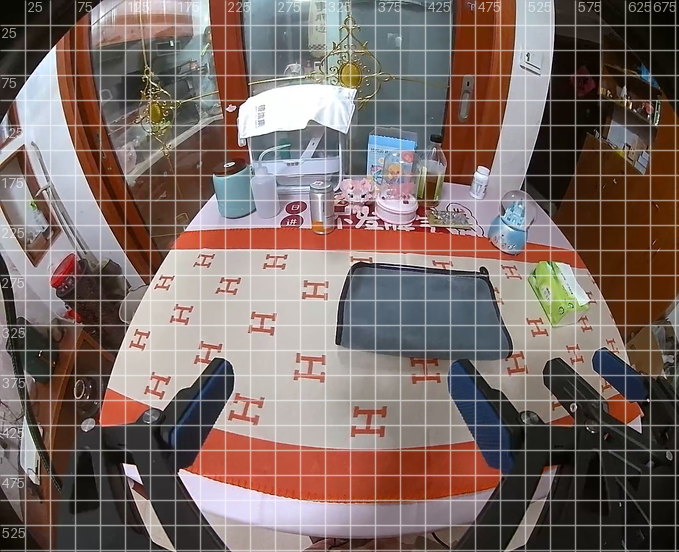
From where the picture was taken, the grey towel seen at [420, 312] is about 42.5 centimetres away.
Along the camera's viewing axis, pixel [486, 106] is 56.1 centimetres out.
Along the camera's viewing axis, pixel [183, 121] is 66.2 centimetres out.
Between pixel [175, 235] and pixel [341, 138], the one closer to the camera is pixel [341, 138].
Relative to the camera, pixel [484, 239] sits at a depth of 57.3 centimetres.
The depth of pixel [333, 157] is 60.7 centimetres.
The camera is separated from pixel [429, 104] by 61.2 centimetres.
